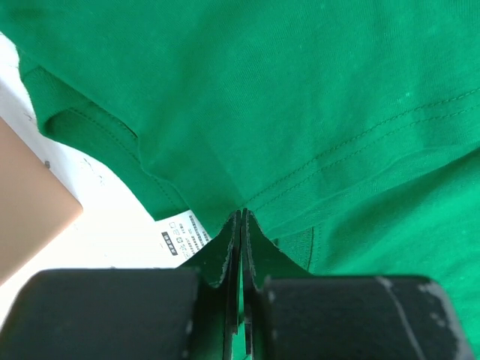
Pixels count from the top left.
| the white care label depth estimate (inches) | 6.8 |
| fingertip-to-cloth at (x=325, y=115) lateral offset (inches; count right as positive) | 1.5 |
| jaw tips to the cloth forward along the approach axis (inches) | 1.0 |
| the white care label left or right of hand | left |
